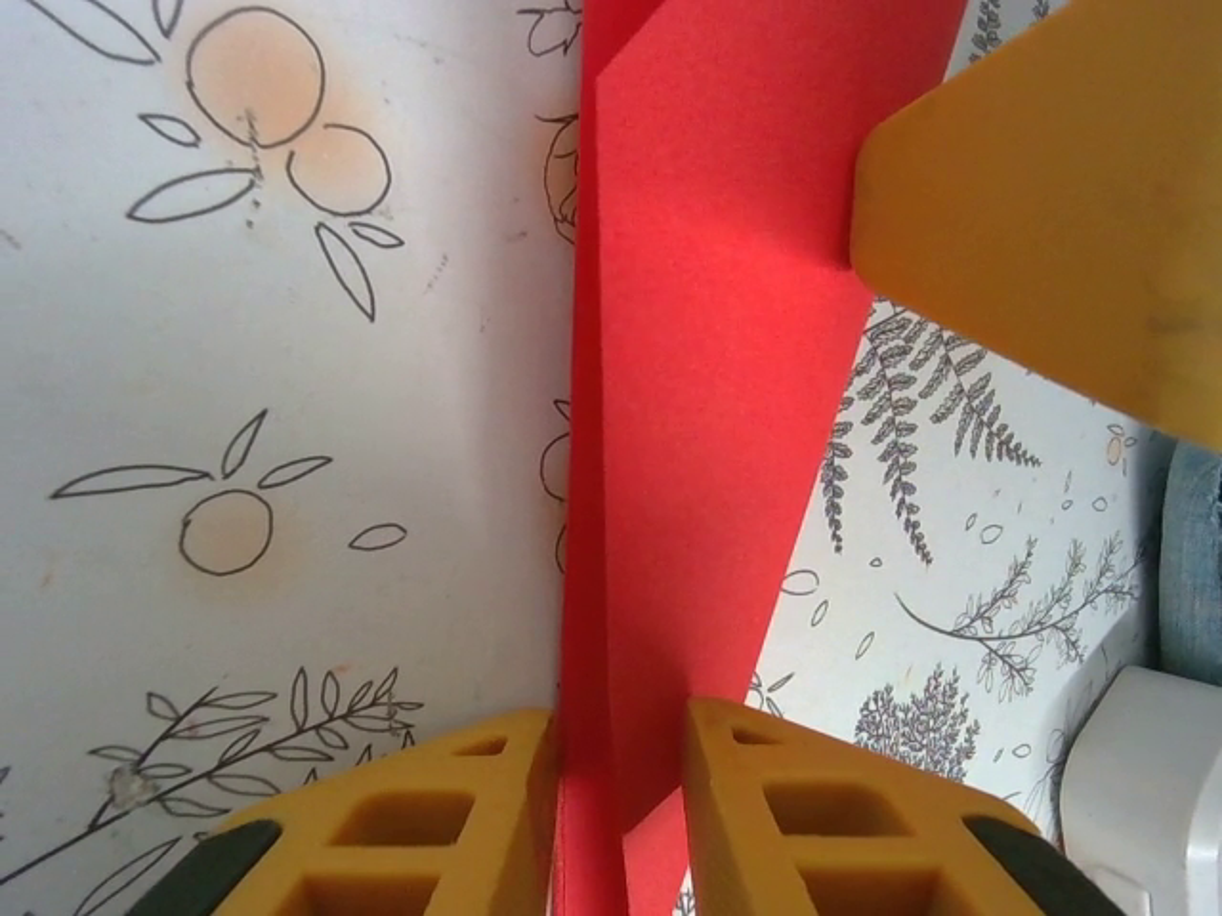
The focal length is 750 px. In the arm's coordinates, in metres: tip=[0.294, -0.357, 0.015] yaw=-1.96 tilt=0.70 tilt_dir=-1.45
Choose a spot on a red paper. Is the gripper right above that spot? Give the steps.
Red paper: at (728, 109)
Where the gripper would land: (613, 735)
Error right in the picture ≈ 0.015 m
Error up in the picture ≈ 0.076 m
Picture right, in the arm's axes = (cos(yaw), sin(yaw)) = (cos(-1.96), sin(-1.96)) = (-0.379, -0.925)
Picture up, in the arm's axes = (-sin(yaw), cos(yaw)) = (0.925, -0.379)
Move = error right × picture right + error up × picture up = 0.015 × (-0.379, -0.925) + 0.076 × (0.925, -0.379) = (0.065, -0.043) m
Target = tip + move = (0.294, -0.357) + (0.065, -0.043) = (0.359, -0.400) m
Length of the move = √(0.065² + (-0.043)²) = 0.078 m
Lined up (within 0.02 m)? 0.078 ≥ 0.02, so no
